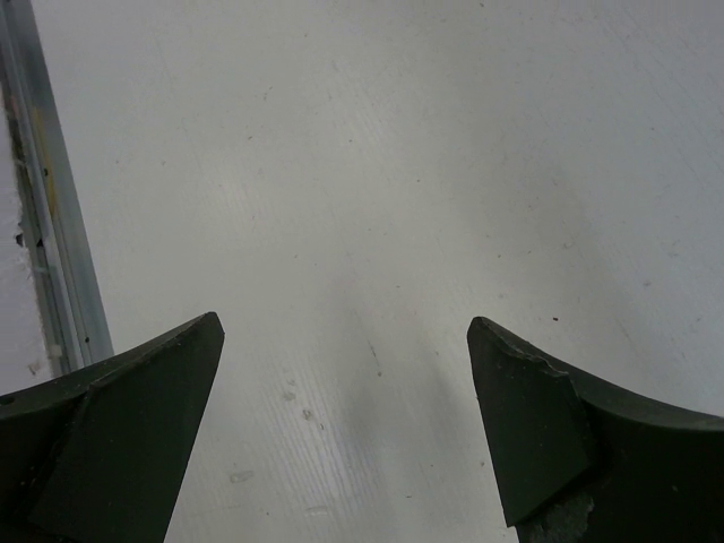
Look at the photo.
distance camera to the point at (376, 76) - 12.0 inches
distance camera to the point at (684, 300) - 9.4 inches
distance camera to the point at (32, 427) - 2.6 inches
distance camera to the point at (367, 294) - 10.5 inches
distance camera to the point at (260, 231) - 11.4 inches
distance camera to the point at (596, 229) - 10.1 inches
